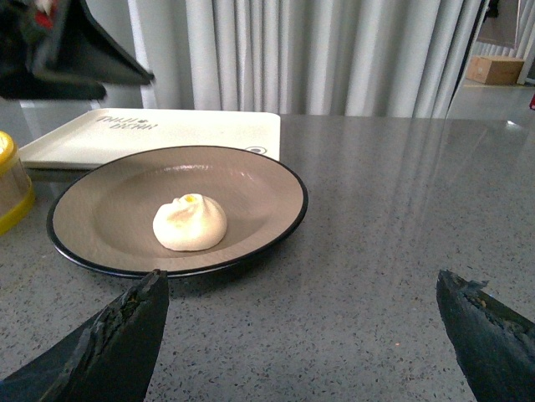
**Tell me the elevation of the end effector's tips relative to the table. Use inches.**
4.9 inches

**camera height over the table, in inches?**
7.7 inches

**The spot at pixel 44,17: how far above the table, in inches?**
7.3 inches

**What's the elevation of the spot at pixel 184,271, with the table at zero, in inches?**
1.8 inches

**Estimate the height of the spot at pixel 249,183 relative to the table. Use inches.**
1.3 inches

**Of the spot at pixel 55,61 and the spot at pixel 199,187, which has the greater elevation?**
the spot at pixel 55,61

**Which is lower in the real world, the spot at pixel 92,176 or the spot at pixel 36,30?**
the spot at pixel 92,176

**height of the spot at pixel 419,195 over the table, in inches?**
0.0 inches

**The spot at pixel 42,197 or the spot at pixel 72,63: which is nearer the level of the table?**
the spot at pixel 42,197

